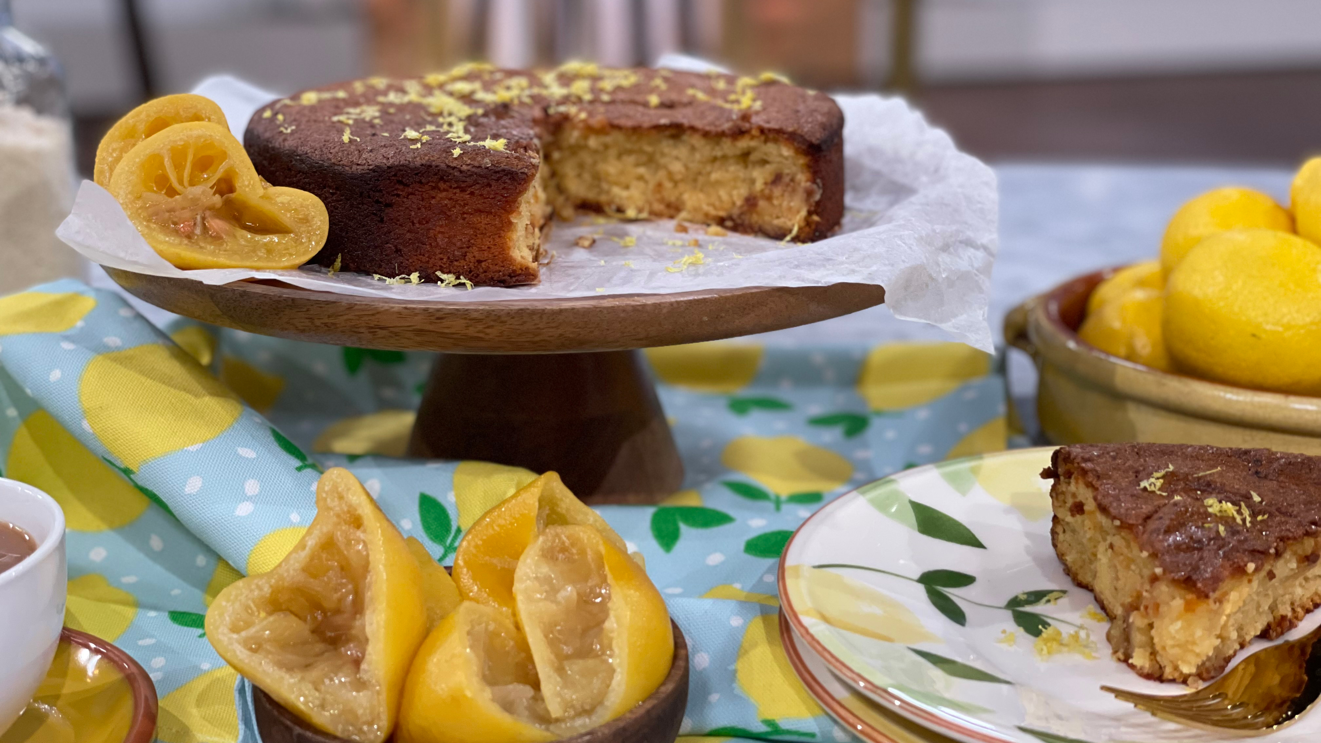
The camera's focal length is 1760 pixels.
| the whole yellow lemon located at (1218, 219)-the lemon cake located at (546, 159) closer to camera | The whole yellow lemon. |
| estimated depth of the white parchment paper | 67.9 cm. |
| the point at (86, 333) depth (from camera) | 65.9 cm. |
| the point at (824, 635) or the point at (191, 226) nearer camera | The point at (824, 635). |
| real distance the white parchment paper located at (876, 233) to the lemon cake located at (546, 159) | 20.6 cm. |
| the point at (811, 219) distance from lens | 76.7 cm. |
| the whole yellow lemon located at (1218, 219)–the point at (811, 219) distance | 16.9 cm. |
